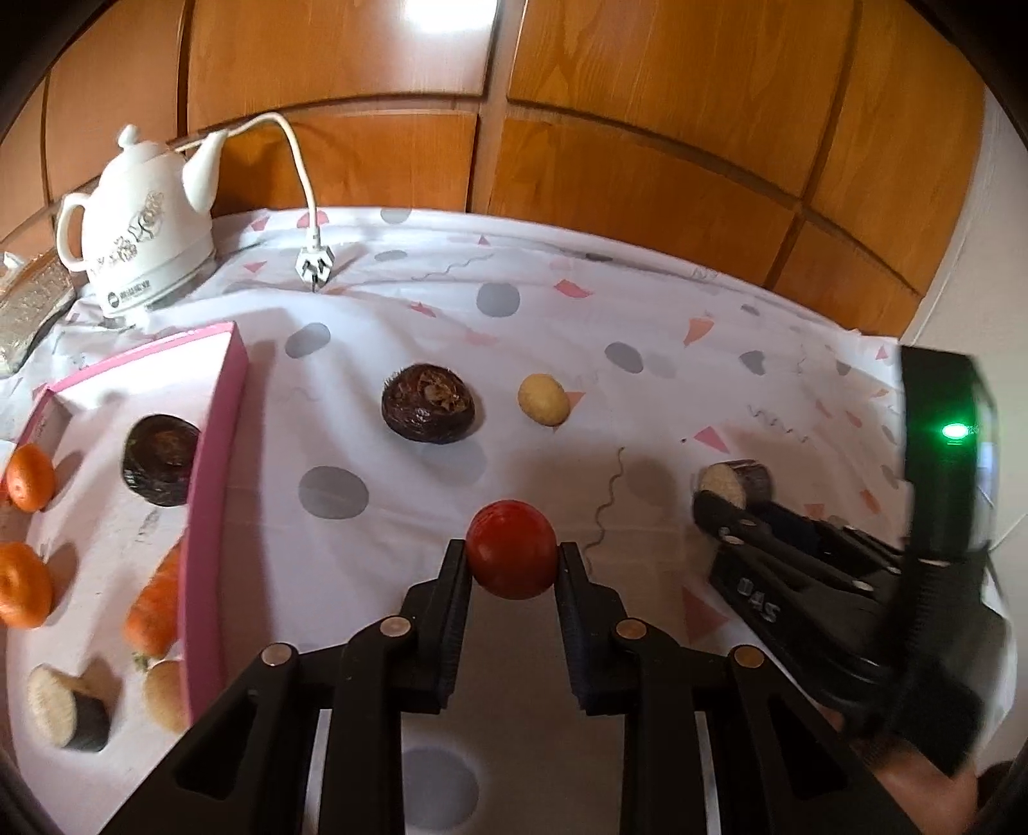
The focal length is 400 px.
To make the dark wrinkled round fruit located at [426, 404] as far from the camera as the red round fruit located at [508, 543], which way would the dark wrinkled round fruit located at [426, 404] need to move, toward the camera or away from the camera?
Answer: Toward the camera
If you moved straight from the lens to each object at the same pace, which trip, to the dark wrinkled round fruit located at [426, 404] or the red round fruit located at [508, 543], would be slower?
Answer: The dark wrinkled round fruit
